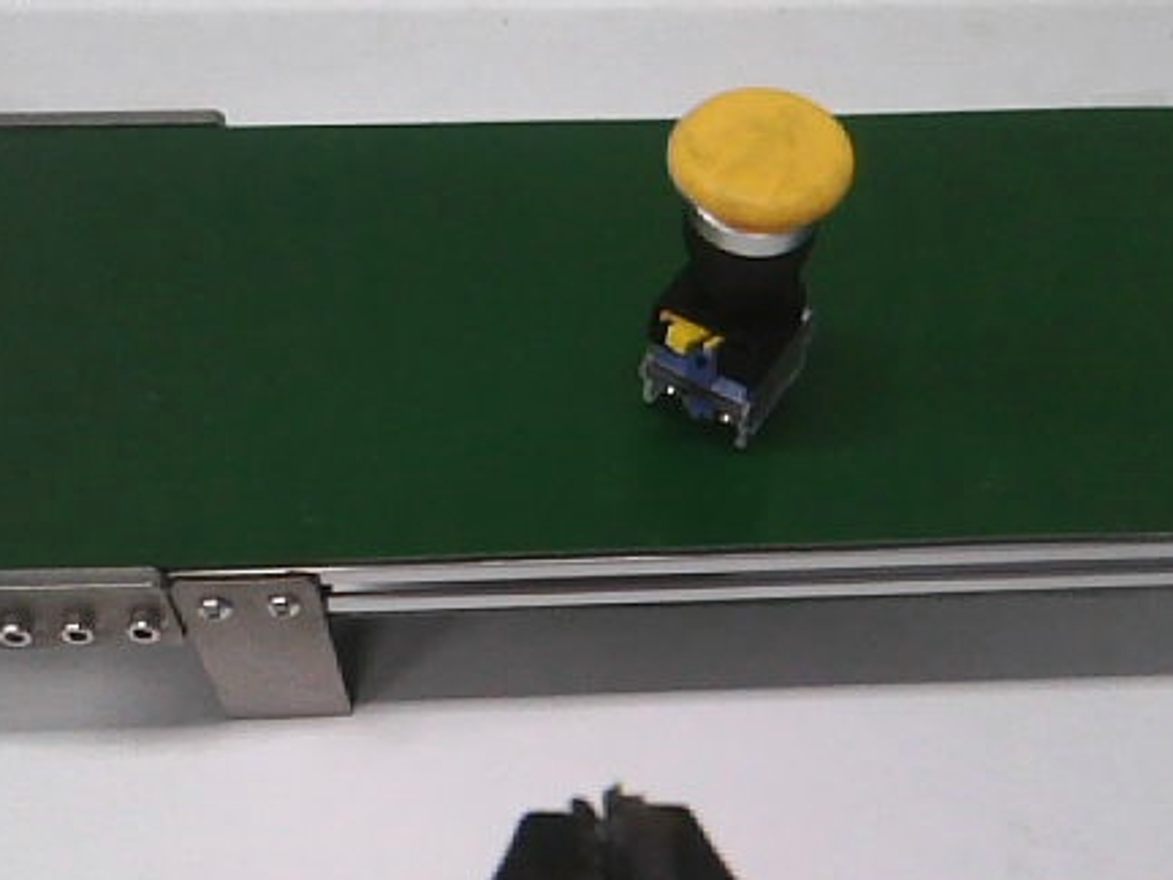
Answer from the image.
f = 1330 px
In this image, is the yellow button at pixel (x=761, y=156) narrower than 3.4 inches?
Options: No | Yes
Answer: Yes
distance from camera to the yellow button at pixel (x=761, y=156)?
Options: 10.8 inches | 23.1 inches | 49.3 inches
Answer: 10.8 inches
